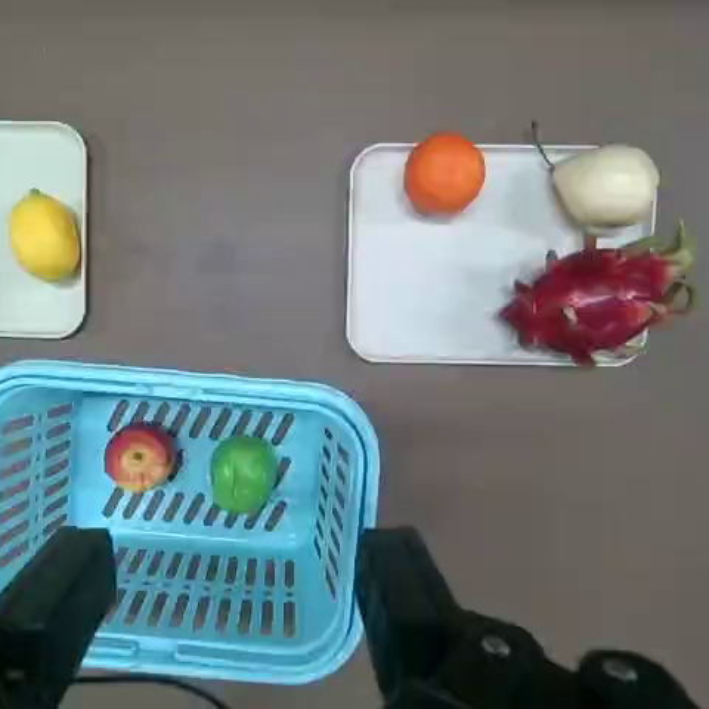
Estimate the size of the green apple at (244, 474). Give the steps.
Real size ~ 7.2 cm
Endpoints: (244, 436), (244, 513)
Apparent size = 513 - 436 = 77 px
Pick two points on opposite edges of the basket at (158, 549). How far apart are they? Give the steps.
Real size ~ 23.7 cm
Endpoints: (148, 672), (174, 372)
Apparent size = sqrt((174 - 148)**2 + (672 - 372)**2) = 301 px
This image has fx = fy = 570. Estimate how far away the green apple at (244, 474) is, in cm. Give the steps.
Distance from the camera = focal length * real size / apparent size = 570 * 7.2 / 77 = 53.3 cm
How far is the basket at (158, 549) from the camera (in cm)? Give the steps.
Distance from the camera = focal length * real size / apparent size = 570 * 23.7 / 301 = 44.9 cm
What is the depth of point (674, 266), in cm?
50.3
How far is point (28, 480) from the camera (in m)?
0.51
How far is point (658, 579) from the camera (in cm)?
60.4
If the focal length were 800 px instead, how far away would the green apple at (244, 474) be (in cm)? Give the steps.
Distance from the camera = focal length * real size / apparent size = 800 * 7.2 / 77 = 74.8 cm
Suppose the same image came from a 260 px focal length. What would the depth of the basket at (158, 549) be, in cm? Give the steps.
Distance from the camera = focal length * real size / apparent size = 260 * 23.7 / 301 = 20.5 cm
